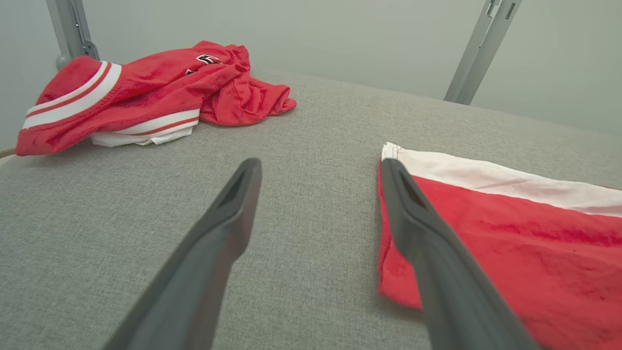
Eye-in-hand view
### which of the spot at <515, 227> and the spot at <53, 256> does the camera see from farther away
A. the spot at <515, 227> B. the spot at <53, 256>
A. the spot at <515, 227>

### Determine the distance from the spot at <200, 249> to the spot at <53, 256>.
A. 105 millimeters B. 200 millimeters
B. 200 millimeters

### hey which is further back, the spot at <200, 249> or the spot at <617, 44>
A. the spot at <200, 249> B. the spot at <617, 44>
B. the spot at <617, 44>

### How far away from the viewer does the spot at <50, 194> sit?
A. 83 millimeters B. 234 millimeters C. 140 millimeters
B. 234 millimeters

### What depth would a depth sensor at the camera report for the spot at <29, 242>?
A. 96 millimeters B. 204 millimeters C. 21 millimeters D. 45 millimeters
B. 204 millimeters

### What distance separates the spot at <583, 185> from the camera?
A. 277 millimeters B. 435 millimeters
A. 277 millimeters

